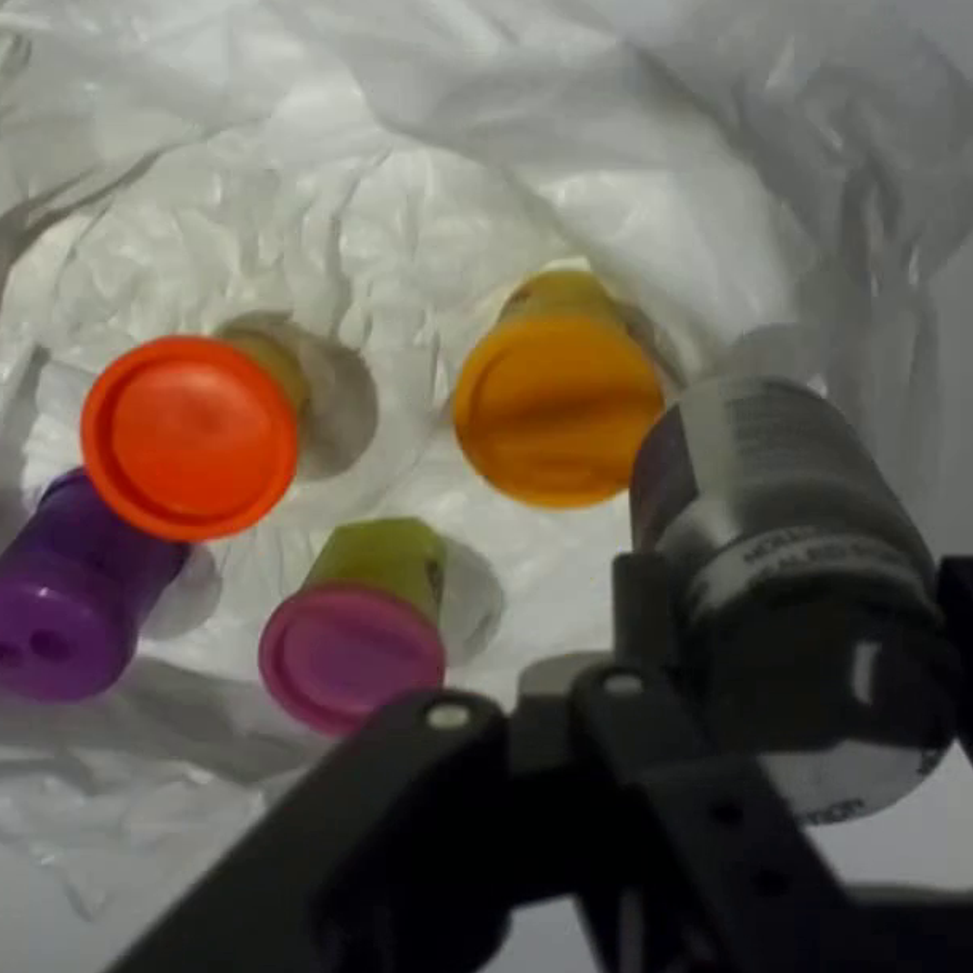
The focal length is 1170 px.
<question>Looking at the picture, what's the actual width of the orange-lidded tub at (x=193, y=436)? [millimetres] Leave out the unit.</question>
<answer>51</answer>
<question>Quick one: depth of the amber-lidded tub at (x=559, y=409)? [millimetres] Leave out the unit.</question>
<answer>282</answer>
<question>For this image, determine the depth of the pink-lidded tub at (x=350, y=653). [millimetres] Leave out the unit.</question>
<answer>320</answer>
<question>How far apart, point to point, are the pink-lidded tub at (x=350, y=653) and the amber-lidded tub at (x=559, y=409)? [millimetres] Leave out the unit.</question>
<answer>95</answer>
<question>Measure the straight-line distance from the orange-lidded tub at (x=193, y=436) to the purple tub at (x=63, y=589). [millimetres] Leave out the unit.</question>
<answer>61</answer>
